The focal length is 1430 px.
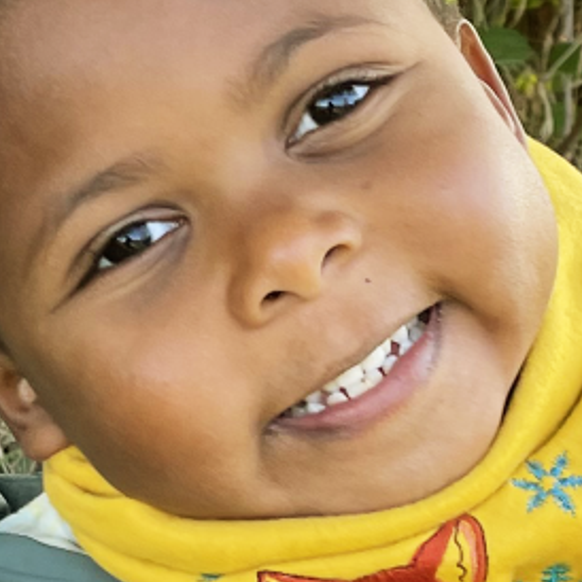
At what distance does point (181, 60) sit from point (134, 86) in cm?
4

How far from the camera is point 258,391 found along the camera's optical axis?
42.9 inches

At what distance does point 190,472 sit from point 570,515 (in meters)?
0.34

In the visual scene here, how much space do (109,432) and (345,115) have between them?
0.31 metres

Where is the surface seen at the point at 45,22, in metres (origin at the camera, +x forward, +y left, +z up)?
(1.09, 0.19, 0.20)

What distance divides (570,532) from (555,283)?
23 cm

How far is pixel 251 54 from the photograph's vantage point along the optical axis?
1.09 m

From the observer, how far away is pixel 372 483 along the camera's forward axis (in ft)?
3.79

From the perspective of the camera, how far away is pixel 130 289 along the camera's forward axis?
1108 millimetres

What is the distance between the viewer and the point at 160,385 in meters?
1.09

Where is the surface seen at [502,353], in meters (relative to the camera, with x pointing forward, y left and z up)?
(1.20, -0.18, -0.05)

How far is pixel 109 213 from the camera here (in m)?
1.09

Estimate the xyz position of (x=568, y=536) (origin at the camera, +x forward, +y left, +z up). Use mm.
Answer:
(1225, -237, -209)

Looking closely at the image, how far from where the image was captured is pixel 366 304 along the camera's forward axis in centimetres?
110

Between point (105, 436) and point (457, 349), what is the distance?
11.5 inches

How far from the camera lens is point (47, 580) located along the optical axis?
49.8 inches

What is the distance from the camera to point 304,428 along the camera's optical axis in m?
1.12
